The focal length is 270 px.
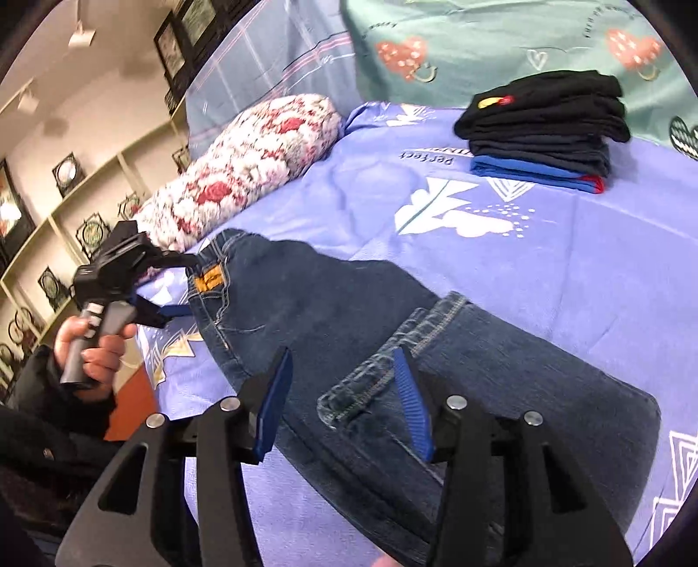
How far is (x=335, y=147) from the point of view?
666mm

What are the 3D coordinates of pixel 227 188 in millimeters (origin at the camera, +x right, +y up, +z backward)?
(-273, 223, -550)

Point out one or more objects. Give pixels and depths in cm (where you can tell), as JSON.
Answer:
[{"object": "orange label", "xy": [210, 277], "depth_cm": 32.8}, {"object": "purple bed sheet", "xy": [545, 271], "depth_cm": 20.7}, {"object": "teal blanket", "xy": [502, 48]}, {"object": "floral pillow", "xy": [244, 170], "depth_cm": 56.8}, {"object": "hems", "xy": [393, 353]}]

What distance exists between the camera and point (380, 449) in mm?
137

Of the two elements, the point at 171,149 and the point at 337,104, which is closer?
the point at 337,104

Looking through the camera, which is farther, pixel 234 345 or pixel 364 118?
pixel 364 118

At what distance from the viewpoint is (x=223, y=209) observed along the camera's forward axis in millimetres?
551

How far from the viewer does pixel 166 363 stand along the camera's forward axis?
270mm

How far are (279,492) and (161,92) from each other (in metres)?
2.714

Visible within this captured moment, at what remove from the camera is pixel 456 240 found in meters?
0.286

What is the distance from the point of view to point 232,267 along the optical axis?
0.326 meters

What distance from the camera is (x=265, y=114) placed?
0.670 metres

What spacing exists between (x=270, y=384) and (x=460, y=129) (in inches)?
15.56

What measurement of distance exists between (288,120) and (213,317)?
58.7cm

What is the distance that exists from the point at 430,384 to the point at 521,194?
336mm

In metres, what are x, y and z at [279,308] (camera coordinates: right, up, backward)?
(-0.065, -0.023, -0.259)

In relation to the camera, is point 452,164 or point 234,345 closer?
point 234,345

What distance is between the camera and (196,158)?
1.335 meters
